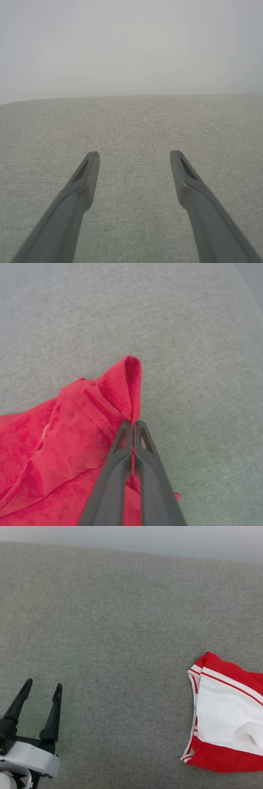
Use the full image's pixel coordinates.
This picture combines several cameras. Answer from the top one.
> How far away from the viewer does the spot at (224, 253) sit?
Somewhere near 5.4 cm.
> How far are the pale wall at (124, 44) and the spot at (221, 214) from each other?
It's about 55.5 cm.
> What's the depth of the pale wall at (124, 44) in this frame?
Close to 53.2 cm.
> Find which of the spot at (221, 214) and the spot at (18, 211) lies farther from the camera.
The spot at (18, 211) is deeper.
> What's the distance from my viewpoint to the spot at (251, 86)?
Estimated at 63.1 cm.
> The spot at (81, 77) vs the spot at (209, 229): is the first one farther from the camera?
Yes
> Using depth, how far is the spot at (18, 211) from the spot at (218, 29)?
Looks like 63.6 cm.
